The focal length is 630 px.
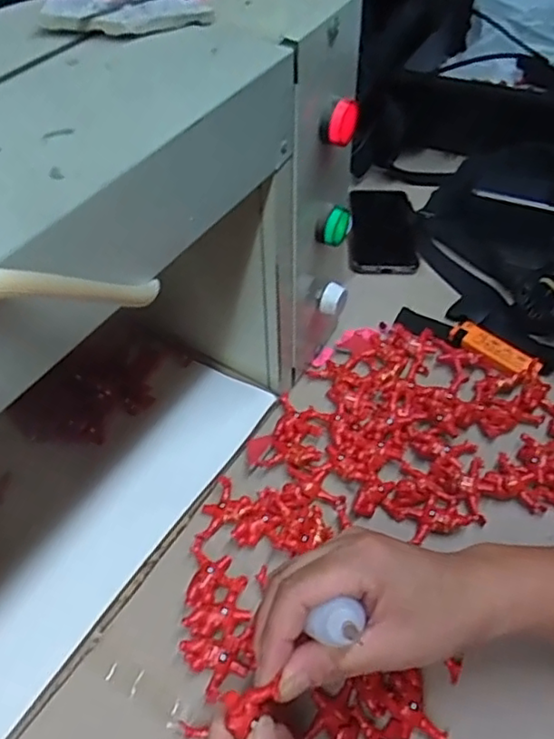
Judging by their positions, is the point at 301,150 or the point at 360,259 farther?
the point at 360,259

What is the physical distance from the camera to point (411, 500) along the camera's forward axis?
45.4cm

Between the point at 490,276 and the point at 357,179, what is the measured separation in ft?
0.68

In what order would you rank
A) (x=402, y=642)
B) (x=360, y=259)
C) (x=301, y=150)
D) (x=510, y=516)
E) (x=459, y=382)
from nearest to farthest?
(x=402, y=642) < (x=301, y=150) < (x=510, y=516) < (x=459, y=382) < (x=360, y=259)

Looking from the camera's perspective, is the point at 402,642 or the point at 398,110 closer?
the point at 402,642

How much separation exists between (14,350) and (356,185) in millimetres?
558

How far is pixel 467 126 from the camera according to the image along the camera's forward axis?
0.71m

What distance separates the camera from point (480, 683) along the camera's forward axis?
0.37 m

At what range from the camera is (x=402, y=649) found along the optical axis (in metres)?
0.30

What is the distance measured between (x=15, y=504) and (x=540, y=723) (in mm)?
364

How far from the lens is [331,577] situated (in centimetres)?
29.6

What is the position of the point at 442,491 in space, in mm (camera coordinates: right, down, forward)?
(120, 88, 457)

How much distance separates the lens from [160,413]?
1.636ft

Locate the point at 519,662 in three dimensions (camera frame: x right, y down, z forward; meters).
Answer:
(0.146, 0.176, 0.378)

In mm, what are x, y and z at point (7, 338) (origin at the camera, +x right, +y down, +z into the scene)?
(-100, -11, 230)

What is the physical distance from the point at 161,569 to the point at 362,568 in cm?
18.0

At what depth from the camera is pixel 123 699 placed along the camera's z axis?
1.231 ft

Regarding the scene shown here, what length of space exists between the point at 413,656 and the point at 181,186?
0.822 feet

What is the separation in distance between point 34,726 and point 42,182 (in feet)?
1.00

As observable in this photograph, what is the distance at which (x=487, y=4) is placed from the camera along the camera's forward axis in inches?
33.79

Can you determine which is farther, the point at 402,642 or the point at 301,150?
the point at 301,150

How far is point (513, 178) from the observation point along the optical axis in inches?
25.36

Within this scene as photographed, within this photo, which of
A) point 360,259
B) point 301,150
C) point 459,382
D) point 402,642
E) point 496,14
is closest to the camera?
point 402,642
